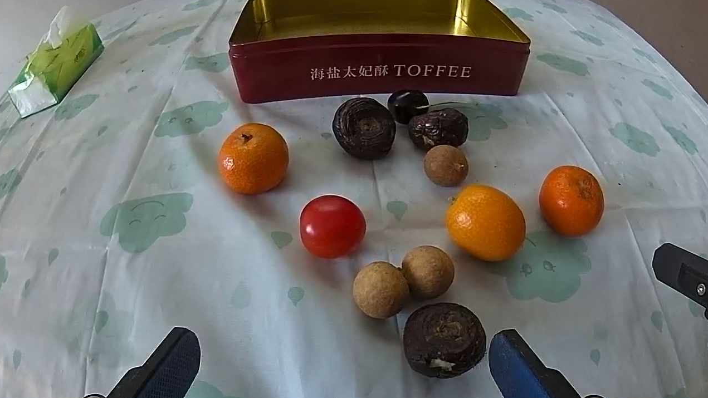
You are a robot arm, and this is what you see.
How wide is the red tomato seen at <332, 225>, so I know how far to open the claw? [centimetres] about 3.1 centimetres
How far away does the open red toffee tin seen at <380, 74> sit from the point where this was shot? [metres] about 0.230 metres
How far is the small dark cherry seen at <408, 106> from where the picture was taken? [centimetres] about 21.0 centimetres
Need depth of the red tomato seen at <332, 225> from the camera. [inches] about 6.1 inches
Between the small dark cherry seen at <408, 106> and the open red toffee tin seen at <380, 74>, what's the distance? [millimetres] about 41 millimetres
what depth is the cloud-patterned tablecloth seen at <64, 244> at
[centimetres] about 17.9 centimetres
